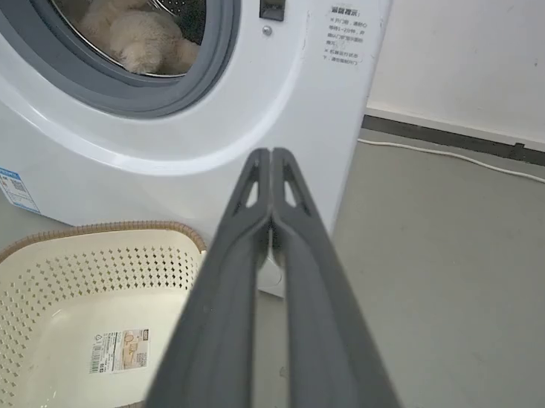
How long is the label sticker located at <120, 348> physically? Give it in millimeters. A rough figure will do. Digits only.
88
